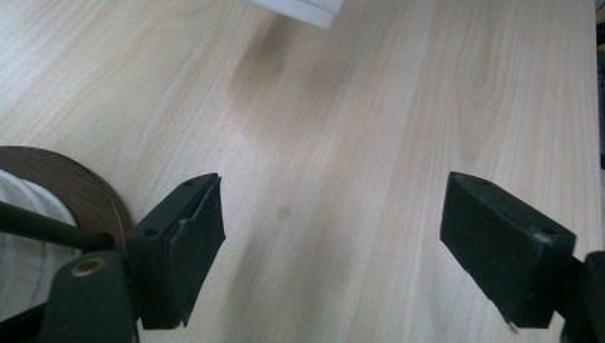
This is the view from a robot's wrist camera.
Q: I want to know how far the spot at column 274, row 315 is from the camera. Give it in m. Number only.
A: 0.125
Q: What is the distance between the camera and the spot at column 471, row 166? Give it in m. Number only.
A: 0.159
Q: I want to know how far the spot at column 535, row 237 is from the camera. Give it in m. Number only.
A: 0.062
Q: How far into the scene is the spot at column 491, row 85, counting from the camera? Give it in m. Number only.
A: 0.182
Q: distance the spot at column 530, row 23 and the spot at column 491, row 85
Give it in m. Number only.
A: 0.066
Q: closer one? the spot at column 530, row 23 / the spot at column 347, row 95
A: spot at column 347, row 95
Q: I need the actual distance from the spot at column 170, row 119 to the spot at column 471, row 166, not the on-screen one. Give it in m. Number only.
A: 0.155
